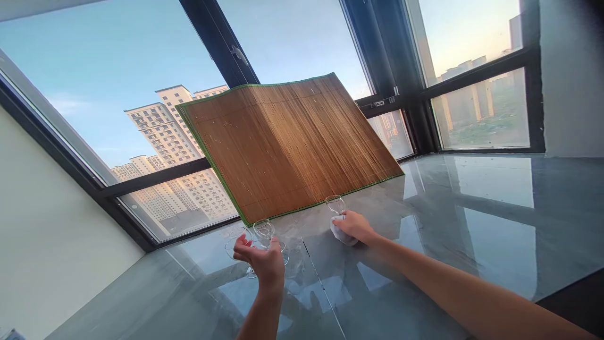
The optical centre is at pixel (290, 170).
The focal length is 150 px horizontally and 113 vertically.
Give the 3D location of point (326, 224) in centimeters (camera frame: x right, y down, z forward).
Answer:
(13.1, 26.0, 53.0)

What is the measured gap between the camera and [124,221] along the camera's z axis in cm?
78.3

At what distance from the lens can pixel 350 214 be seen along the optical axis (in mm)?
424

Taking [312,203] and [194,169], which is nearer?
[312,203]

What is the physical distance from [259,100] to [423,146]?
1.053 metres

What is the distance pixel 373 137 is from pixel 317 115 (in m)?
0.328

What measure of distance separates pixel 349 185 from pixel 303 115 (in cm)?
52.0

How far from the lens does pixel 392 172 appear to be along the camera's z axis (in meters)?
0.750

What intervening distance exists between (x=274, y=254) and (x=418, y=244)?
0.337 meters

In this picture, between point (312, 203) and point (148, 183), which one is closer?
point (312, 203)

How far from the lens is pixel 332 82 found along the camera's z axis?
0.795 metres

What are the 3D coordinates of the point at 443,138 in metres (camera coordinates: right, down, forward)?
(0.903, -0.249, 0.858)

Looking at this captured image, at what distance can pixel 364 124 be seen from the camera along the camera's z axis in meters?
0.766

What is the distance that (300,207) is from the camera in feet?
2.291

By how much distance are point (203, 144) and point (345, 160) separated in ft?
2.273

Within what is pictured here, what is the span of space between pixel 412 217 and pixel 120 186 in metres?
1.273

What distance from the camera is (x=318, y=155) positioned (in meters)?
0.720

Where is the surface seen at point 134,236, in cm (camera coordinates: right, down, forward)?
(-84.4, 47.6, 79.5)

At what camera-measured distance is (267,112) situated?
69.3 cm

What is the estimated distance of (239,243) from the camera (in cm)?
34.0
